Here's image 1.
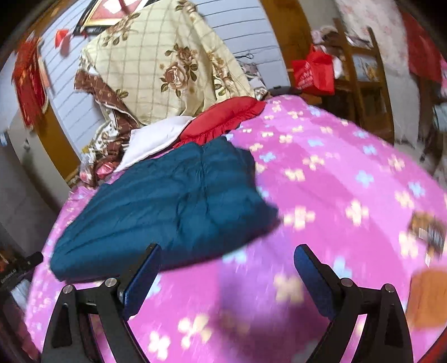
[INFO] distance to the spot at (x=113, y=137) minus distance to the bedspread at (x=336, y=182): 26.1 inches
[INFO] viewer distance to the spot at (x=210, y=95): 37.2 inches
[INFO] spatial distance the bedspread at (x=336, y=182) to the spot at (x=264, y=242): 6.7 inches
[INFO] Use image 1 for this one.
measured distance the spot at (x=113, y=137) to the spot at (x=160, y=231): 39.7 inches
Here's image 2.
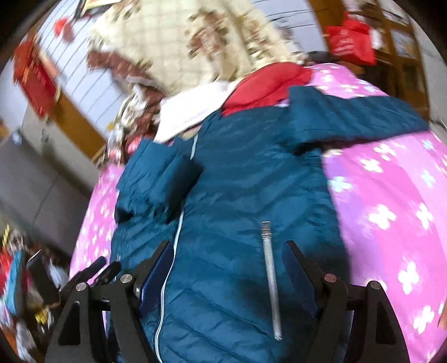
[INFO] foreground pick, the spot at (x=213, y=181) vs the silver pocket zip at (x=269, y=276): The silver pocket zip at (x=269, y=276)
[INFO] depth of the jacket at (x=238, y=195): 12.3 inches
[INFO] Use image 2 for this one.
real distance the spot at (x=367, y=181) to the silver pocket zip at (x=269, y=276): 9.2 inches
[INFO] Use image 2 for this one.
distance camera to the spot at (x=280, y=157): 12.4 inches
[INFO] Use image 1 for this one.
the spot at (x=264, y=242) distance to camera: 8.7 inches
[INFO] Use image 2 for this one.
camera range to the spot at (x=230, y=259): 9.7 inches
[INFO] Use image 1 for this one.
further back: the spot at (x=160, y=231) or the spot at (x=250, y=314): The spot at (x=160, y=231)
